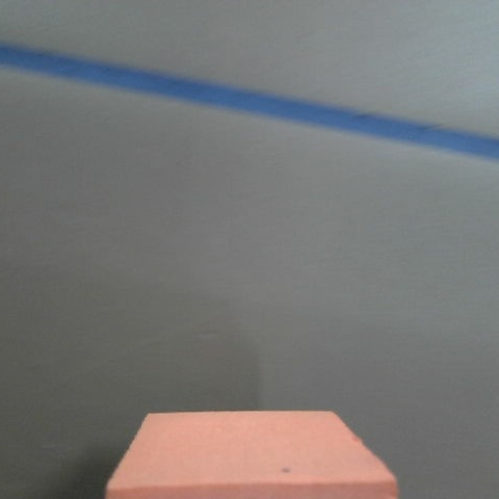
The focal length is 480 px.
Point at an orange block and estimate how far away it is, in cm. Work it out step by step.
Location: (267, 454)
Endpoints: (125, 455), (374, 455)
Apparent size = 374 - 125 = 249 px
True size ~ 6.1 cm
Depth = focal length * true size / apparent size = 480 * 6.1 / 249 = 11.8 cm
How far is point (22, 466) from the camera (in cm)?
19.0
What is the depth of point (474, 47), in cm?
22.5
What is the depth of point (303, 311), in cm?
20.6
